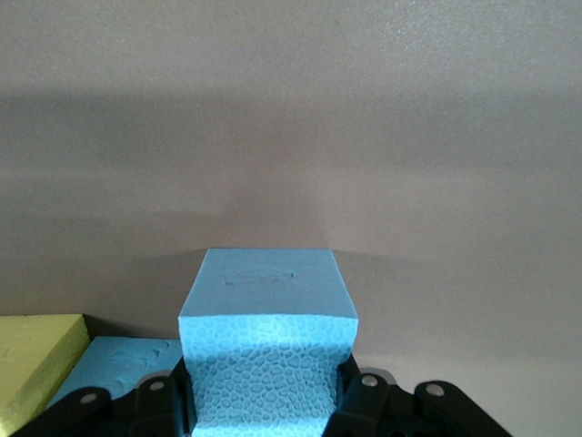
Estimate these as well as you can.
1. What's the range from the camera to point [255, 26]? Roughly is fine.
Around 134 millimetres.
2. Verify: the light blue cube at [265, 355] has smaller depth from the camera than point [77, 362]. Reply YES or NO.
YES.
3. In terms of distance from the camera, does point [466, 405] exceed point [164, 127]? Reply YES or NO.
NO.
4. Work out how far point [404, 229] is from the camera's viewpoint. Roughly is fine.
169 millimetres, roughly.
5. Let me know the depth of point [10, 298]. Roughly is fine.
Point [10, 298] sits about 176 millimetres away.
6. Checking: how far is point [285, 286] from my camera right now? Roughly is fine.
133 millimetres or so.
